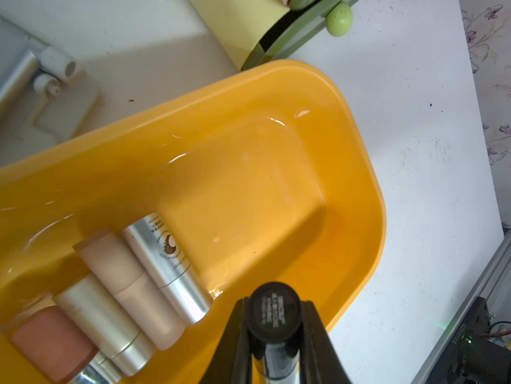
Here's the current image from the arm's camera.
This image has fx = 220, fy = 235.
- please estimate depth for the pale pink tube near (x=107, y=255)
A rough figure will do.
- Depth: 13 centimeters.
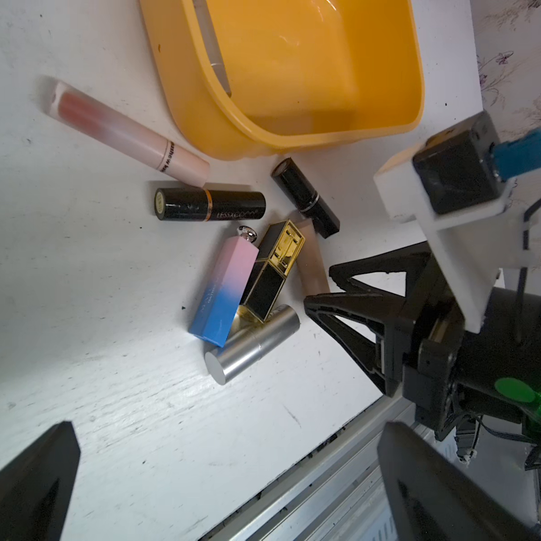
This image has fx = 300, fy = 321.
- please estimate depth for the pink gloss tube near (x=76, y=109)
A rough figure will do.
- Depth: 16 centimeters.
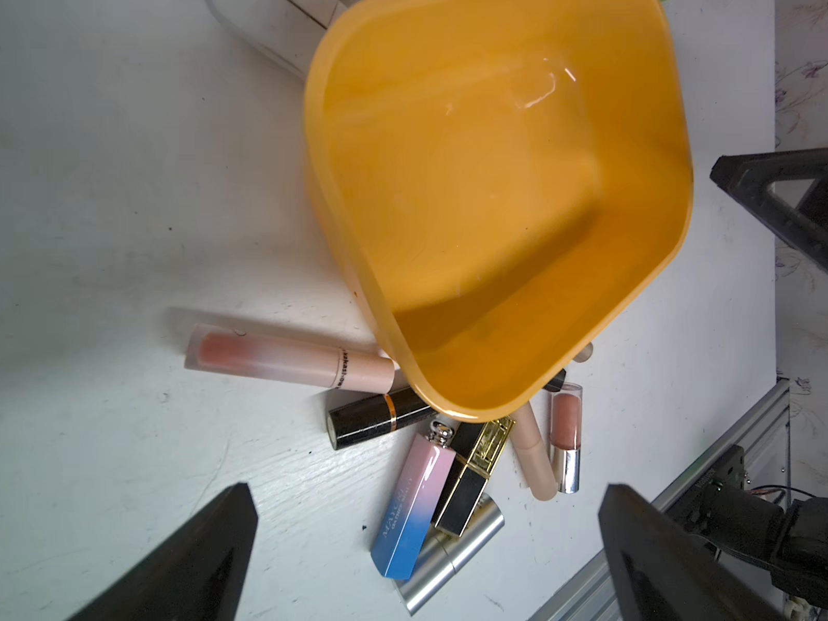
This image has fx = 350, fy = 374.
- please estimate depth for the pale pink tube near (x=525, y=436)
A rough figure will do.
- Depth: 24 centimeters.
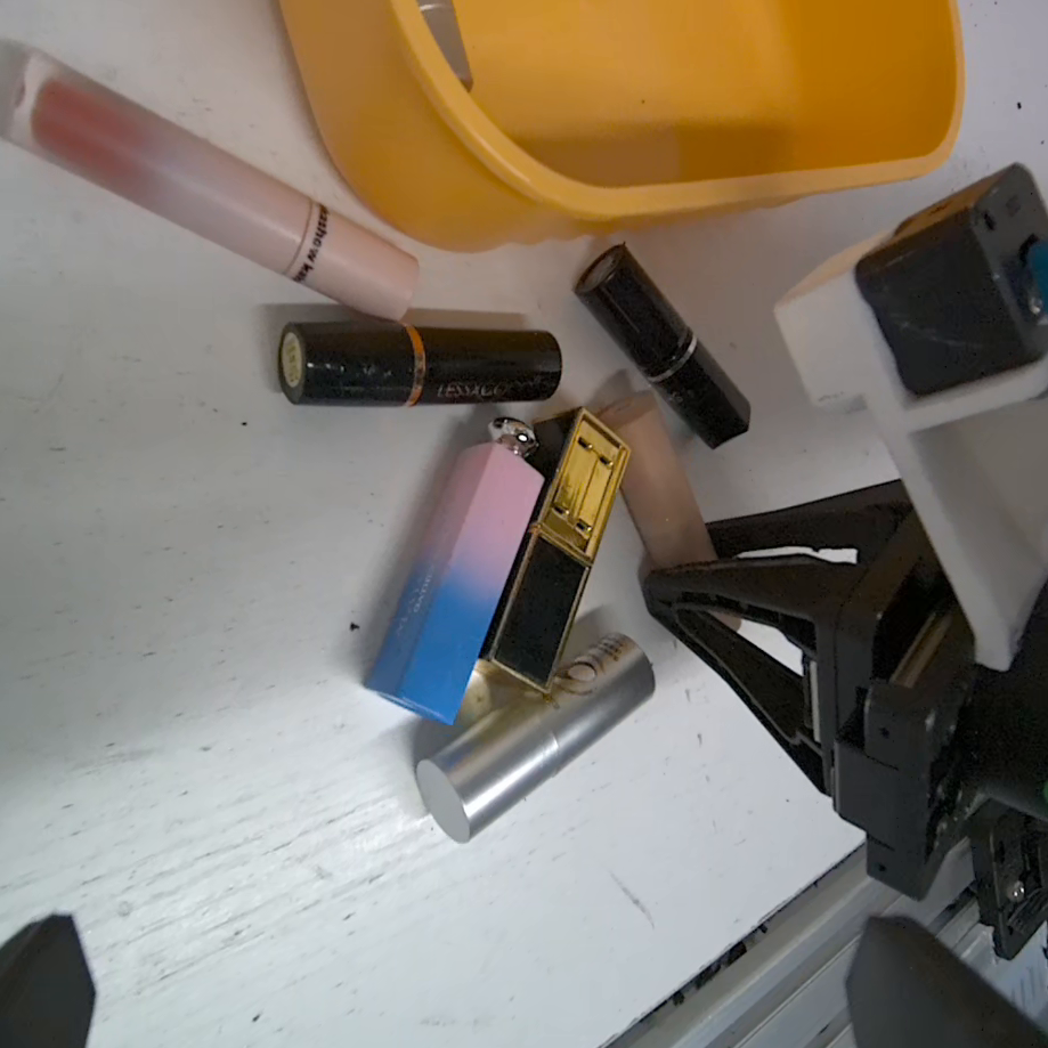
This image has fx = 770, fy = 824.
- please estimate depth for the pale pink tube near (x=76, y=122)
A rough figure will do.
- Depth: 16 centimeters.
